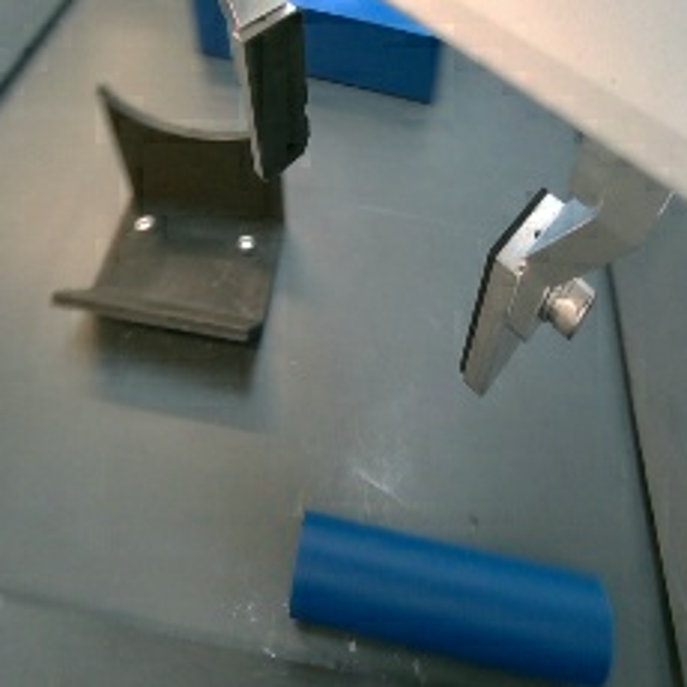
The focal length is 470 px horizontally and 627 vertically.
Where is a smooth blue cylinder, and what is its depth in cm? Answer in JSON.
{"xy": [518, 616], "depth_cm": 21.3}
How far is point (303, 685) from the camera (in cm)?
21.5
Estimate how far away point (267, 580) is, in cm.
25.1
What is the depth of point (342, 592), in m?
0.21
